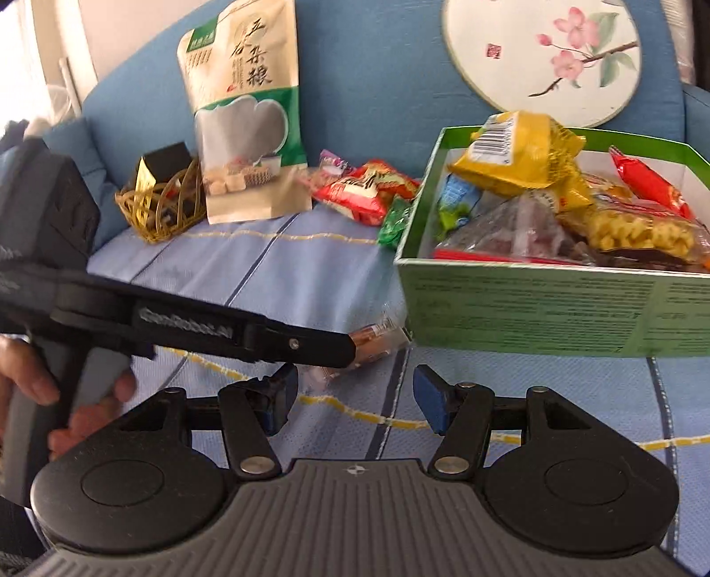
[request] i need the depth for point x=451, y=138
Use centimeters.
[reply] 29.0
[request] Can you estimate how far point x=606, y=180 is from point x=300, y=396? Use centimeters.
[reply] 29.3
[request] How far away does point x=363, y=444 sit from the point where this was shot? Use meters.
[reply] 0.155
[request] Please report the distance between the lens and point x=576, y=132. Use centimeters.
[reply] 23.8
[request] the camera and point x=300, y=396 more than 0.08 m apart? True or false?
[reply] True.
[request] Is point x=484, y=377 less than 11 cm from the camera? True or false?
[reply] False.
